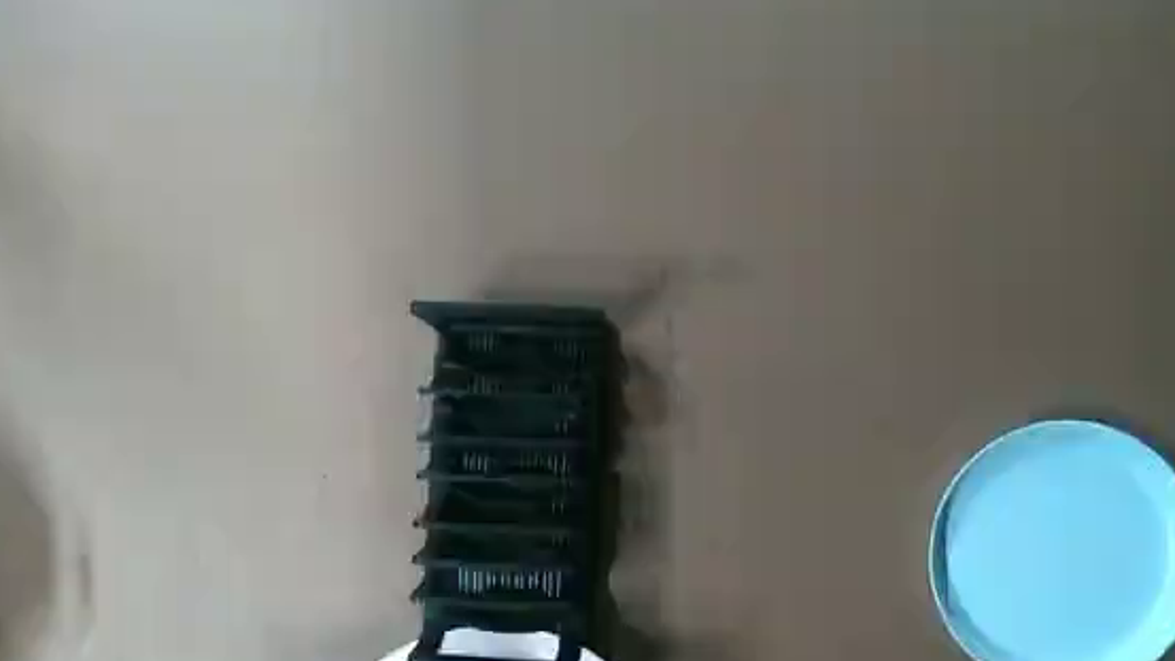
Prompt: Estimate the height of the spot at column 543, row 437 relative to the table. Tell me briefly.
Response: It's 3.3 cm up.

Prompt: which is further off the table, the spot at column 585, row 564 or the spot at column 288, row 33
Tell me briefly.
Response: It's the spot at column 585, row 564.

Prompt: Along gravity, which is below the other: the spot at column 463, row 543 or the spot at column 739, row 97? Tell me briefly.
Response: It's the spot at column 739, row 97.

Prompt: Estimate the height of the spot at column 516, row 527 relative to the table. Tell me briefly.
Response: It's 4.1 cm up.

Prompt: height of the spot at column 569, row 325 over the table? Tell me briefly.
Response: It's 5.0 cm up.

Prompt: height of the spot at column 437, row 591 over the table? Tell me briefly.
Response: Its height is 4.5 cm.

